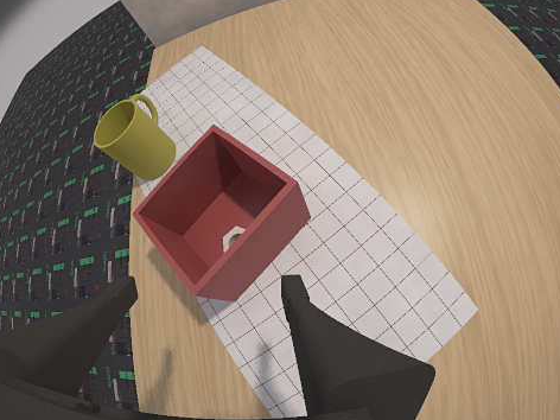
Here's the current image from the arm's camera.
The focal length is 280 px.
Quick one: depth of the mug located at (139,139)?
1: 9.6 cm
2: 29.6 cm
3: 16.8 cm
Answer: 2: 29.6 cm
Which one is less deep in the scene, the spot at pixel (507,134) or the spot at pixel (249,245)?
1: the spot at pixel (507,134)
2: the spot at pixel (249,245)
Answer: 2: the spot at pixel (249,245)
Which object, the bin located at (217,207) or the spot at pixel (231,76), has more distance to the camera?
1: the spot at pixel (231,76)
2: the bin located at (217,207)
Answer: 1: the spot at pixel (231,76)
Camera-to-spot at pixel (533,227) range?
1: 42.6 cm
2: 6.2 cm
3: 11.7 cm
4: 22.3 cm
Answer: 4: 22.3 cm
Could you figure out which of the spot at pixel (101,272) and the spot at pixel (161,355) is farther away?
1: the spot at pixel (101,272)
2: the spot at pixel (161,355)
Answer: 1: the spot at pixel (101,272)
Depth to the spot at pixel (133,377), please.
1: 65.7 cm
2: 96.5 cm
Answer: 2: 96.5 cm
I'd like to know the distance between the spot at pixel (231,76) and the mug located at (139,139).
1: 6.3 cm
2: 18.8 cm
3: 32.6 cm
4: 10.9 cm
Answer: 2: 18.8 cm
If you stretched a string from the bin located at (217,207) straight to the spot at pixel (133,377), how long would it be?
1: 193.5 cm
2: 115.1 cm
Answer: 2: 115.1 cm
